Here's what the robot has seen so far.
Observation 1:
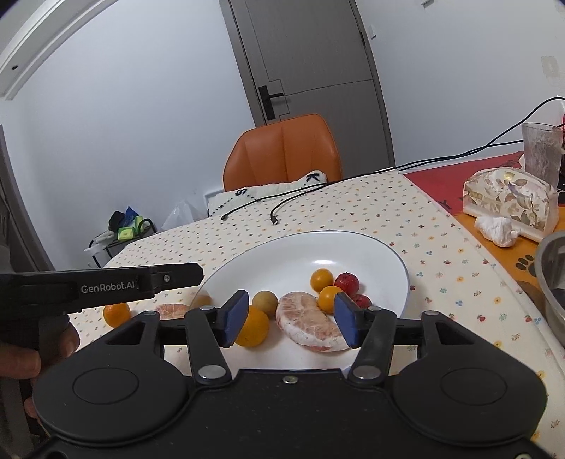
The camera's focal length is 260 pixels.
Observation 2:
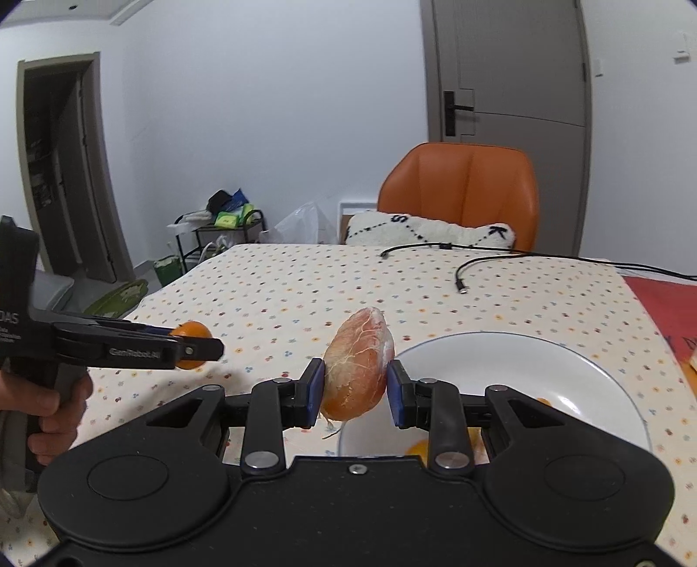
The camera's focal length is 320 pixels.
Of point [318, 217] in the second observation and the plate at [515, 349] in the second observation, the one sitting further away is point [318, 217] in the second observation.
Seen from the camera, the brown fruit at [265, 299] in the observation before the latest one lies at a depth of 242 mm.
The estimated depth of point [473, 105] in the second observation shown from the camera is 1368 mm.
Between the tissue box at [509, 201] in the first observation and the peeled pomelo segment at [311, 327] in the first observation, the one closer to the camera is the peeled pomelo segment.
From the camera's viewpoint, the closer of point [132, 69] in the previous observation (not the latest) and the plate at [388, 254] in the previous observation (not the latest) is the plate at [388, 254] in the previous observation (not the latest).
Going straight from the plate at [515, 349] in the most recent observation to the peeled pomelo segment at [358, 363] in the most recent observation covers 169 mm.
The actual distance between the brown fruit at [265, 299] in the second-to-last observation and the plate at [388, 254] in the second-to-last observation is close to 124 mm.
